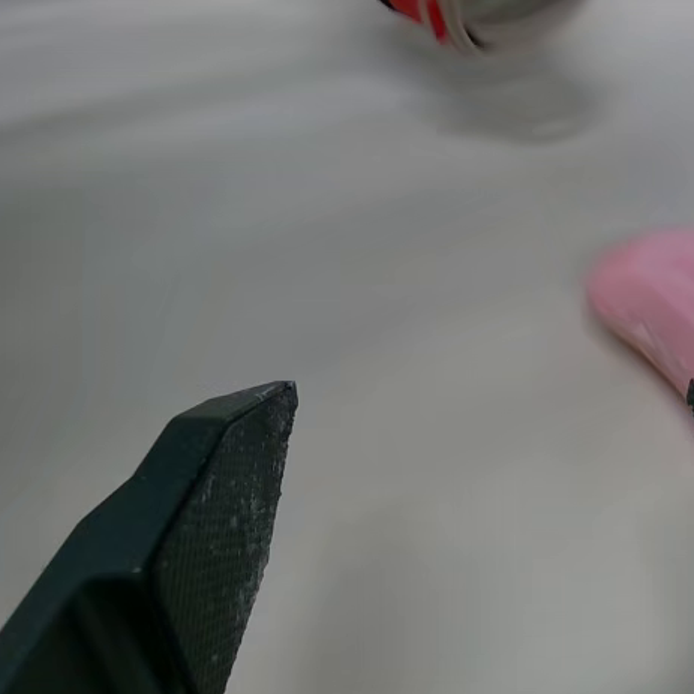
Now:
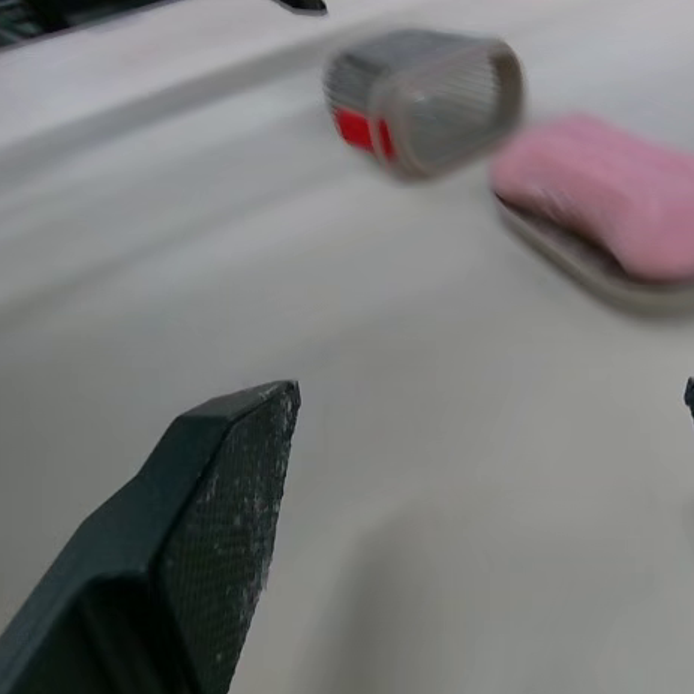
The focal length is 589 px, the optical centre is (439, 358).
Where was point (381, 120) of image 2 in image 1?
moved
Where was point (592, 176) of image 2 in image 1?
moved
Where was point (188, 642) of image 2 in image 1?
on the gripper
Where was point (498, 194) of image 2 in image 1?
moved
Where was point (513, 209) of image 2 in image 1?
moved
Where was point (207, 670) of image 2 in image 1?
on the gripper
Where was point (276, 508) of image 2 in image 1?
on the gripper
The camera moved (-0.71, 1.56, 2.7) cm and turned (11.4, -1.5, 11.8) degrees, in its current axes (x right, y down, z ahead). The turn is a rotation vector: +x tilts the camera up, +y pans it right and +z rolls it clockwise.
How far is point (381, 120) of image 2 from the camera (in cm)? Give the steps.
In image 1: it moved, so can't triangulate
Estimated depth ≈ 24.1 cm
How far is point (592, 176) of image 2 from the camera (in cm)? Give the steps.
In image 1: it moved, so can't triangulate
Estimated depth ≈ 18.9 cm
